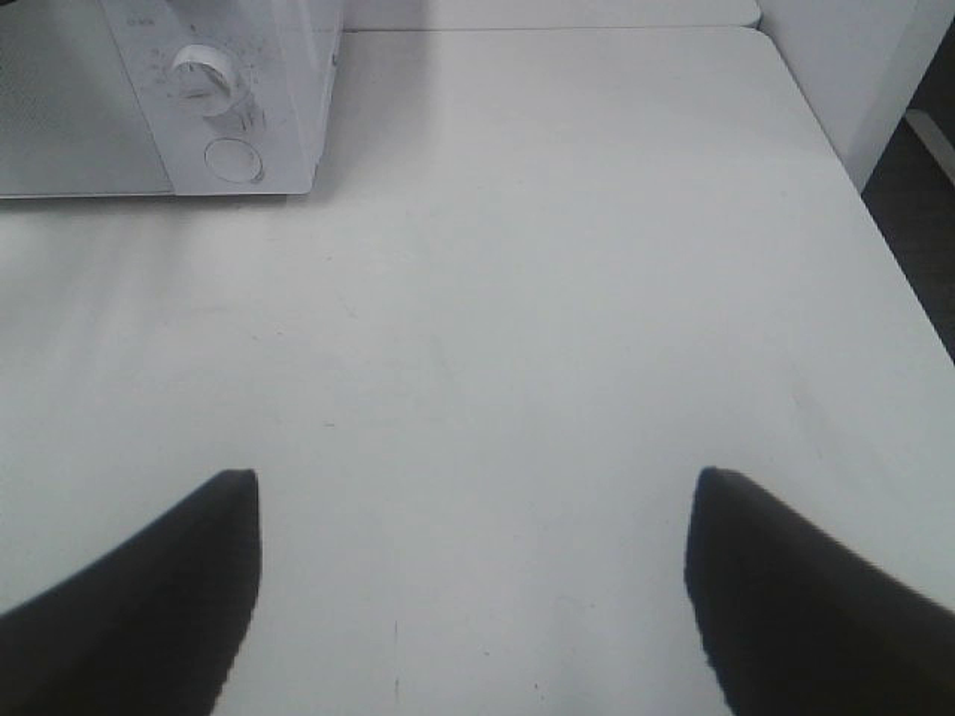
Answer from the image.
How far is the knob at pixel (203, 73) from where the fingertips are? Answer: 38.1 cm, roughly.
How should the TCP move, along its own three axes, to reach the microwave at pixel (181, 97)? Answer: Go 16.3 cm left, 4.3 cm up and 35.5 cm forward.
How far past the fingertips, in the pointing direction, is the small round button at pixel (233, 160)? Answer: About 39.8 cm, forward only.
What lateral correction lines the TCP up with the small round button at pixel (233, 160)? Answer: 15.1 cm left, approximately.
